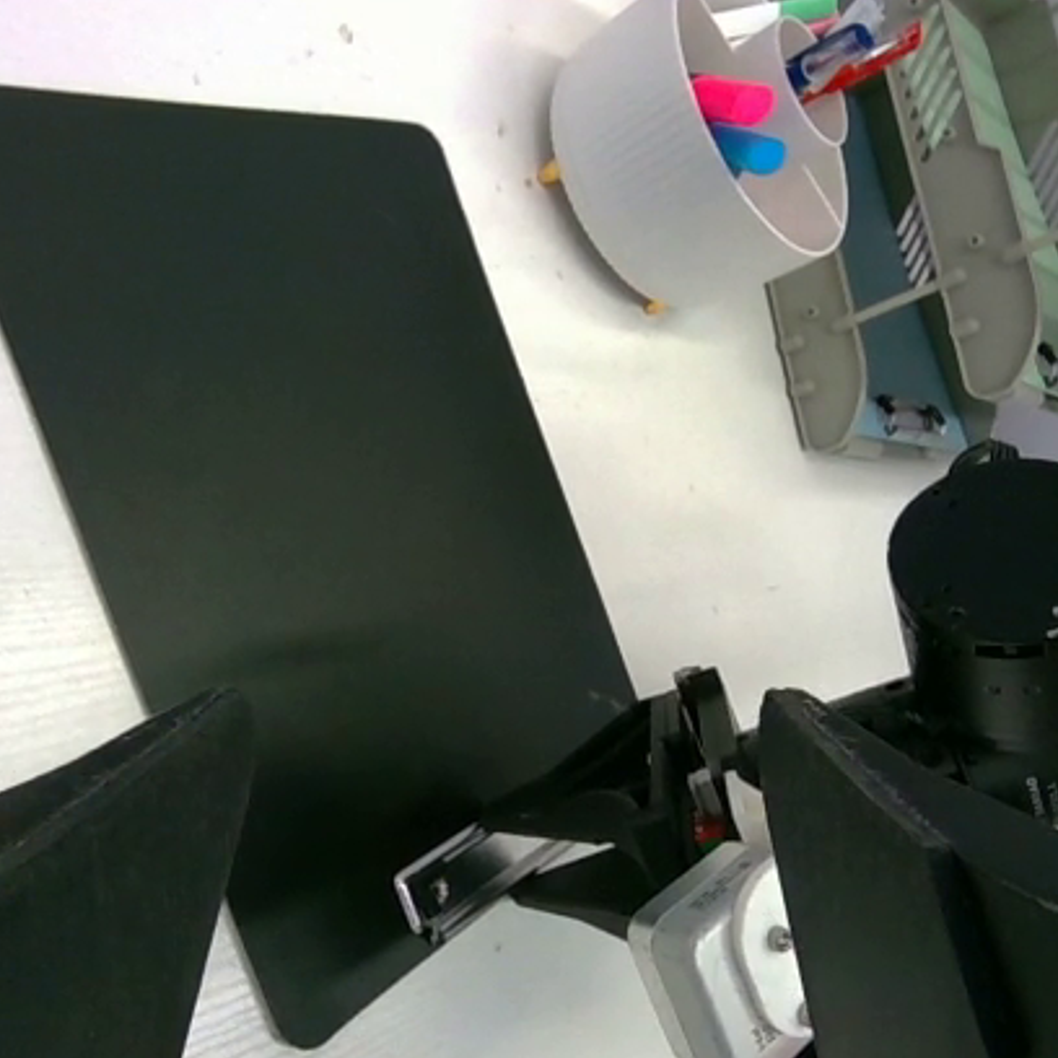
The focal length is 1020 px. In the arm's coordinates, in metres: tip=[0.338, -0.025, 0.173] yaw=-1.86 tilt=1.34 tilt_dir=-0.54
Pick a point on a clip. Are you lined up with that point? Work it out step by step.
Clip: pixel (470, 875)
Going straight down, the gripper lands at: (41, 823)
Offset right in the picture ≈ 0.150 m
Offset up in the picture ≈ -0.004 m
Picture right, in the arm's axes = (cos(yaw), sin(yaw)) = (cos(-1.86), sin(-1.86)) = (-0.285, -0.958)
Picture up, in the arm's axes = (-sin(yaw), cos(yaw)) = (0.958, -0.285)
Move = offset right · picture right + offset up · picture up = 0.150 · (-0.285, -0.958) + (-0.004) · (0.958, -0.285) = (-0.047, -0.143) m
New position = tip + move = (0.338, -0.025) + (-0.047, -0.143) = (0.291, -0.168) m
Distance to move = √((-0.047)² + (-0.143)²) = 0.151 m
Lined up (within 0.02 m)? 0.151 ≥ 0.02, so no
